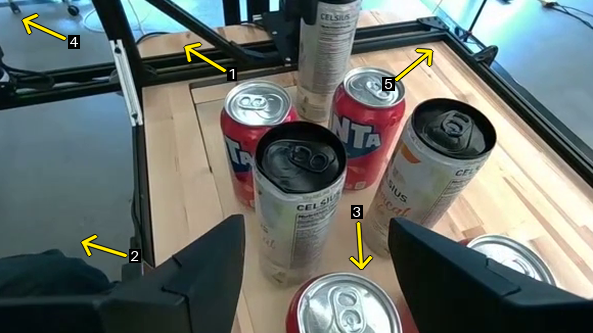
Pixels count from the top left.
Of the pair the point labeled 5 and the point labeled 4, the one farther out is the point labeled 4.
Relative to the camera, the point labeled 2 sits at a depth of 1364mm.
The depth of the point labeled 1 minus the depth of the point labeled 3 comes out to 440mm.
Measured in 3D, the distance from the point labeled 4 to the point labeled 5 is 2836mm.
